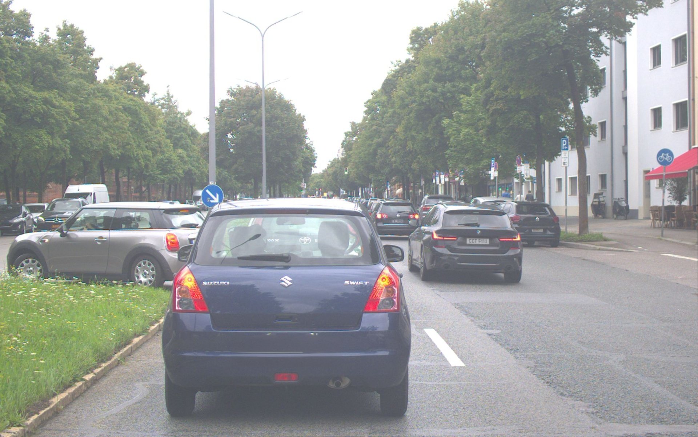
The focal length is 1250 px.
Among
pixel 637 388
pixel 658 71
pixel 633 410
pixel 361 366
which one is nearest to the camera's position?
pixel 361 366

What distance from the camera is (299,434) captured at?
8006mm

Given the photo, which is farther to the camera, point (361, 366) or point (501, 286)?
point (501, 286)

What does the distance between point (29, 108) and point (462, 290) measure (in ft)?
160

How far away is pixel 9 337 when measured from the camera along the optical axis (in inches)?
394

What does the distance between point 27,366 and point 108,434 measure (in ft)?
3.36

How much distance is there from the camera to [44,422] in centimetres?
800

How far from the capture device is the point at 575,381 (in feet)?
34.4

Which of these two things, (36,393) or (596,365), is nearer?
(36,393)

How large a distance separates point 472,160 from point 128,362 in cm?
4978

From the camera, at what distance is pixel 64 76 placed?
63696mm

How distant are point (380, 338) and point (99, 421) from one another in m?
2.05

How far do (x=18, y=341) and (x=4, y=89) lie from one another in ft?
157

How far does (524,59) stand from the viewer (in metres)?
39.1

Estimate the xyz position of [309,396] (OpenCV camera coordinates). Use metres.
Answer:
(-0.24, 1.18, 8.15)

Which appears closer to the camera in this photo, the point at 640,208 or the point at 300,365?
the point at 300,365

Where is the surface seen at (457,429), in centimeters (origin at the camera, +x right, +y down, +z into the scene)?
(74, 141, 823)

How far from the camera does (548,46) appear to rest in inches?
1512

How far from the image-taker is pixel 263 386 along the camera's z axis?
26.4 feet

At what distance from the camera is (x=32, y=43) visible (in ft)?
210

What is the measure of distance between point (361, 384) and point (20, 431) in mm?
2147

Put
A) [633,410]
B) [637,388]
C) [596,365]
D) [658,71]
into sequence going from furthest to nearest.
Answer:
[658,71] > [596,365] > [637,388] > [633,410]

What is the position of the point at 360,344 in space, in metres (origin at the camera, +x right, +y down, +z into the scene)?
(0.09, 0.83, 8.04)
